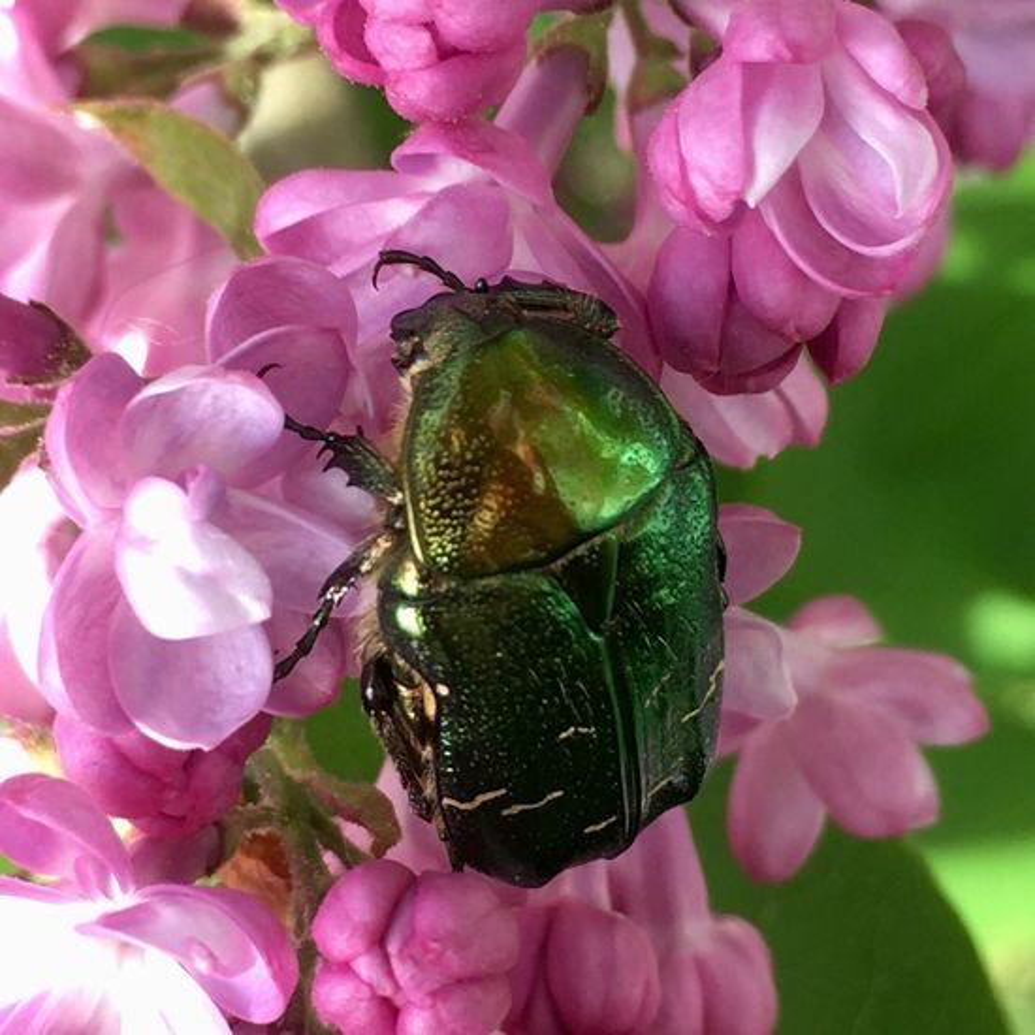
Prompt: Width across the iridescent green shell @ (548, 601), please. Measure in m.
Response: 0.011 m

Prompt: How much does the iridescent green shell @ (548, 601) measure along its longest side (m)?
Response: 0.018 m

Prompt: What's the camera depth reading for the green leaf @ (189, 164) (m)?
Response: 0.102 m

